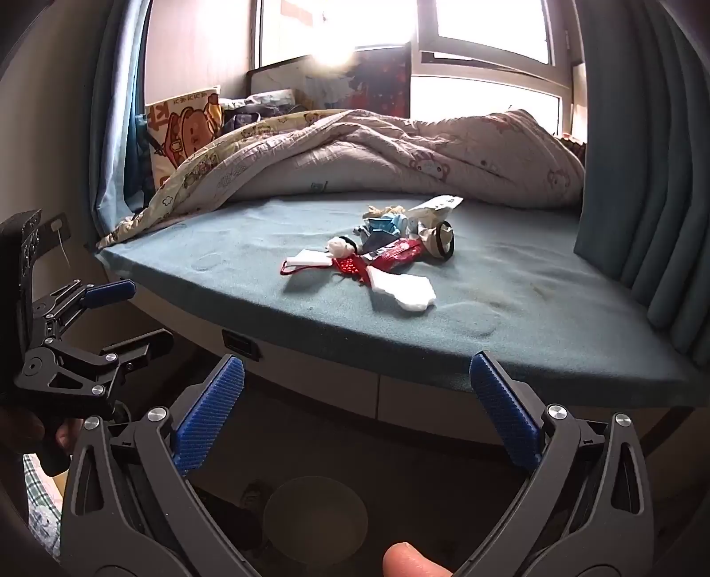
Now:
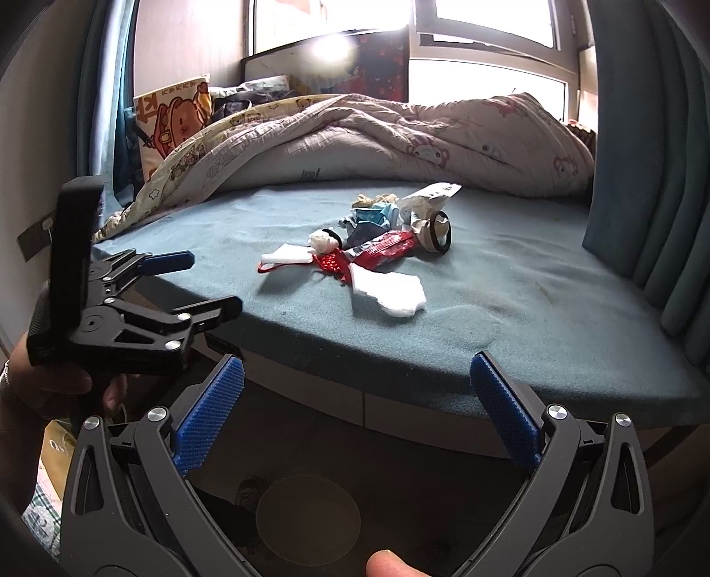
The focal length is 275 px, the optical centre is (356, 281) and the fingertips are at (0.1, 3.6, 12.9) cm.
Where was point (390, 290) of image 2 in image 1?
[404, 288]
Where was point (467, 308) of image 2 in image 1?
[471, 304]
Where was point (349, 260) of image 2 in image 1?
[366, 263]
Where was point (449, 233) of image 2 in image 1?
[452, 241]
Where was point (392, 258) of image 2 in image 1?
[404, 262]
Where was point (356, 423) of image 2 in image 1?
[367, 416]
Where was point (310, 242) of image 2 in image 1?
[328, 247]
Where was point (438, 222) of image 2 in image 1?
[443, 231]
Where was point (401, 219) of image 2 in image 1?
[409, 229]
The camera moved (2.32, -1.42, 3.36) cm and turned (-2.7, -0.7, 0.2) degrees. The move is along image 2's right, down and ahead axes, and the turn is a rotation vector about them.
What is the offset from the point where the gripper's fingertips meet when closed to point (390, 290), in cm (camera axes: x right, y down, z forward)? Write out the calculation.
Match in image 1: (404, 288)
Lens distortion: too large to triangulate
Estimated depth: about 25.3 cm
Right of the camera = (x - centre x) * depth / focal length = (390 - 356) * 25.3 / 275 = 3.1 cm
Down from the camera = (y - centre y) * depth / focal length = (290 - 281) * 25.3 / 275 = 0.8 cm
Offset = (right, down, depth) - fingertips = (3.1, 0.8, 25.3) - (0.1, 3.6, 12.9) = (3.0, -2.8, 12.4) cm
Between the fingers? no
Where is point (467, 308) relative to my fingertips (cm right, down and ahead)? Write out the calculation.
Match in image 1: (471, 304)
Lens distortion: small
Corrected for the turn = (471, 304) rotated by (2.7, 0.7, -0.2) degrees = (475, 291)
Parallax in y = 291 - 308 = -17 px
Pixels from centre = 291 - 281 = 10 px
Depth = (focal length * move down - pixels from centre * move ahead) / parallax = (275 * (-1.42) - 10 * 3.36) / (-17) = (-390.5 - 33.6) / (-17) = -424.1 / (-17) = 24.9 cm
Right of the camera: about 10.7 cm
Down from the camera: about 2.6 cm
Offset = (right, down, depth) - fingertips = (10.7, 2.6, 24.9) - (0.1, 3.6, 12.9) = (10.6, -1.0, 12.0) cm
Between the fingers? no
